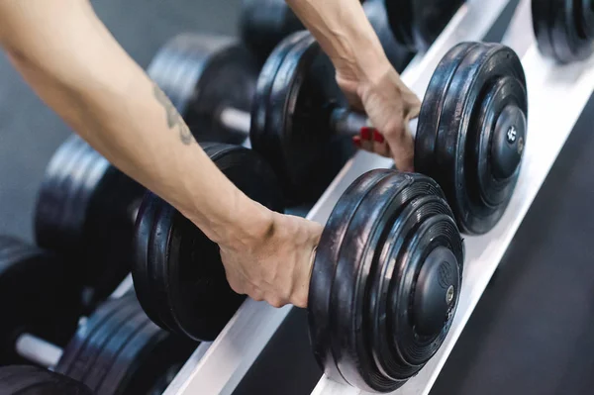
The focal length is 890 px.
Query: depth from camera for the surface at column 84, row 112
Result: ~25.4 inches
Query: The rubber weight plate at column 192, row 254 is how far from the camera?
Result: ~33.9 inches
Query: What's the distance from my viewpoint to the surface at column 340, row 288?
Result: ~29.9 inches
